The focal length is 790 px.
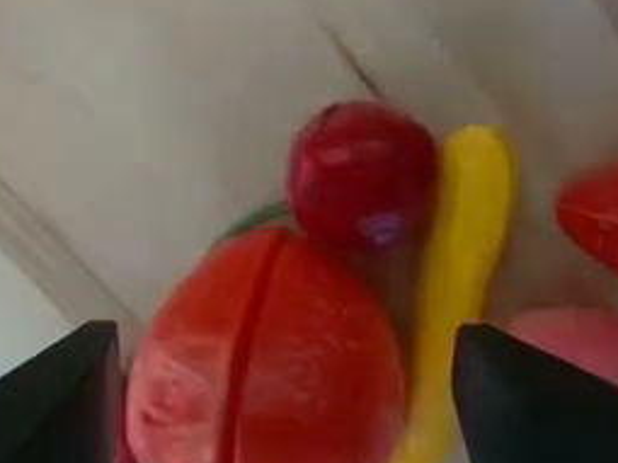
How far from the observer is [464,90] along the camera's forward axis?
13.2 centimetres

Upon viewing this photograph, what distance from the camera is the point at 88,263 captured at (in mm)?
150

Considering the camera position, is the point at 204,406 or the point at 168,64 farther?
the point at 168,64

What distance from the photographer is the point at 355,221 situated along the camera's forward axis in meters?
0.12

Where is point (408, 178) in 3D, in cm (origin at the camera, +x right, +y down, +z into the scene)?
(1.5, -0.8, 12.2)

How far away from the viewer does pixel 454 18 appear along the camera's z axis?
0.13 meters

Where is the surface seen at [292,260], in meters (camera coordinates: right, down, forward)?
(-0.003, 0.005, 0.123)

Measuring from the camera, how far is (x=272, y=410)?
0.11 meters

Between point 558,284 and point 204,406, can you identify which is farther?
point 558,284

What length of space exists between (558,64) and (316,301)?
54mm

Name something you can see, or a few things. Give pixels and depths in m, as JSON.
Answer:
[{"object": "yellow strip", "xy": [454, 299], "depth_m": 0.132}]

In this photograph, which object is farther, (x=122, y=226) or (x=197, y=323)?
(x=122, y=226)

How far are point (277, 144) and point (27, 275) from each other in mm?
58

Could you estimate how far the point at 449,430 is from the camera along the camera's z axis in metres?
0.14

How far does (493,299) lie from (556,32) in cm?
4.5

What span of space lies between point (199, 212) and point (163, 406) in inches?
1.67

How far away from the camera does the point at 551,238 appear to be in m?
0.14

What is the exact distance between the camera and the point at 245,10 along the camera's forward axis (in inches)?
5.22
